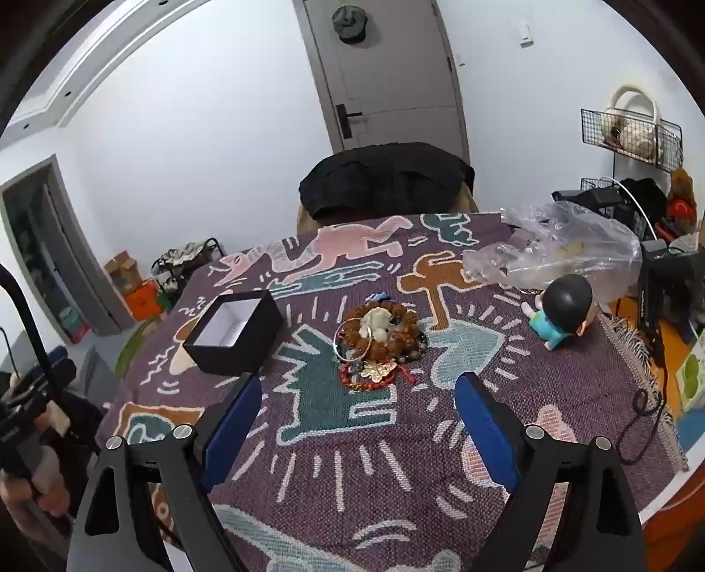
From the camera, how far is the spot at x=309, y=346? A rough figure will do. The spot at x=309, y=346 sits about 0.36 metres away.
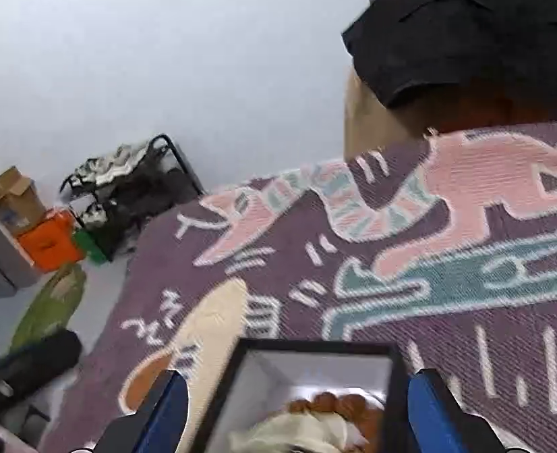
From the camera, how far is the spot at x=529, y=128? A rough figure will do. The spot at x=529, y=128 sits about 0.35 metres away.
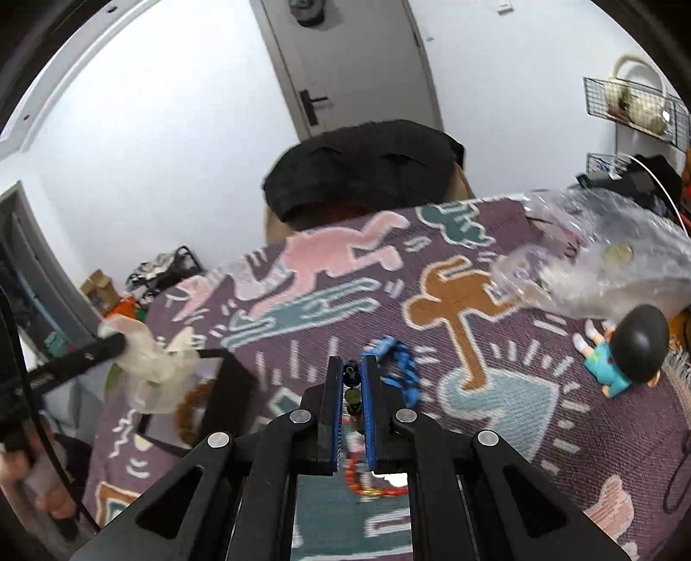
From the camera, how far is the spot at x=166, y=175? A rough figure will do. The spot at x=166, y=175 sits about 1.33 metres away.
